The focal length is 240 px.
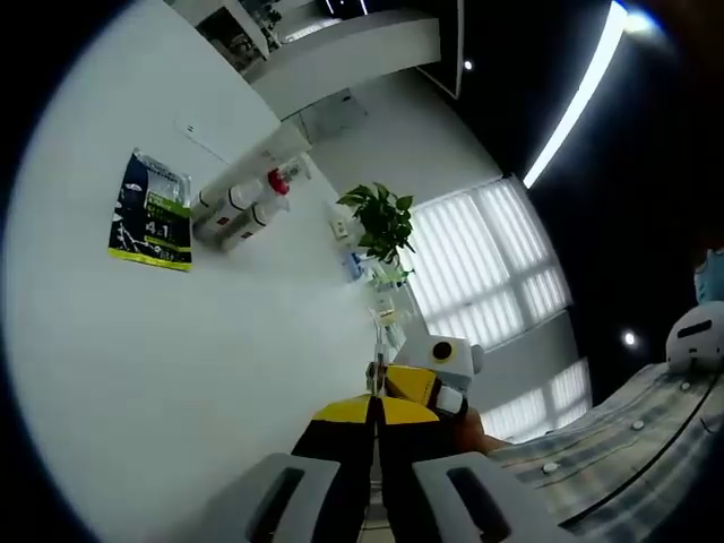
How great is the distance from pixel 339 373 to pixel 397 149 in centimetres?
273.8

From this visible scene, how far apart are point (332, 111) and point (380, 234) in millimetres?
2877

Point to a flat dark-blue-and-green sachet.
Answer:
(153, 213)

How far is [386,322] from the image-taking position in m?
1.135

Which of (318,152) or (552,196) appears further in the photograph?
(318,152)

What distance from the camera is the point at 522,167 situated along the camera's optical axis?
2.199 m

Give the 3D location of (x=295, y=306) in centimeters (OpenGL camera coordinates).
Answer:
(-15.1, -4.1, -45.3)

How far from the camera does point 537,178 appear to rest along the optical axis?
1685 millimetres

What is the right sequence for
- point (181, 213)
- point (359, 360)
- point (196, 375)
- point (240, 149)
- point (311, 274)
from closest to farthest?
point (196, 375) → point (181, 213) → point (240, 149) → point (311, 274) → point (359, 360)

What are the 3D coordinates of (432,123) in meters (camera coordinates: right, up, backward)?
(0.774, 2.065, -2.482)

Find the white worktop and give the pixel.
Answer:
(170, 373)

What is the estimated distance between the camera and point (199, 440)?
14.3 cm

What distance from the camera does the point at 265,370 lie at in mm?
290

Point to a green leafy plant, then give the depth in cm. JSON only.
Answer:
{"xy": [379, 221], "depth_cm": 98.0}

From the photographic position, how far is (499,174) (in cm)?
227.2

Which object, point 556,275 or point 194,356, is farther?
point 556,275

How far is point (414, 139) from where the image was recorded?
2501mm

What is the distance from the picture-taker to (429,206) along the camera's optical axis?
241.5 cm

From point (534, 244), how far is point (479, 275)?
0.769 meters

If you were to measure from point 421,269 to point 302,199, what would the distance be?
1.779 metres
